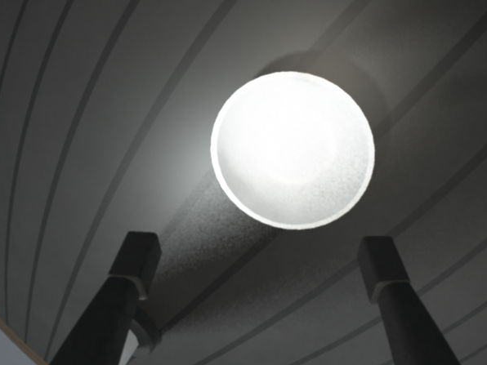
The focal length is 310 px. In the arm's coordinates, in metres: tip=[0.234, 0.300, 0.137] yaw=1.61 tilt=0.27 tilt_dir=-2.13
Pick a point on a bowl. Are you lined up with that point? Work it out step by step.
Bowl: at (292, 150)
Spot straight below the gripper: (298, 150)
Offset right in the image ≈ -0.003 m
Offset up in the image ≈ -0.001 m
Image right, in the arm's axes = (cos(yaw), sin(yaw)) = (cos(1.61), sin(1.61)) = (-0.039, 0.999)
Image up, in the arm's axes = (-sin(yaw), cos(yaw)) = (-0.999, -0.039)
Move = offset right × image right + offset up × image up = -0.003 × (-0.039, 0.999) + (-0.001) × (-0.999, -0.039) = (0.001, -0.003) m
New position = tip + move = (0.234, 0.300) + (0.001, -0.003) = (0.235, 0.297) m
Length of the move = √(0.001² + (-0.003)²) = 0.003 m
Lined up (within 0.02 m)? 0.003 < 0.02, so yes
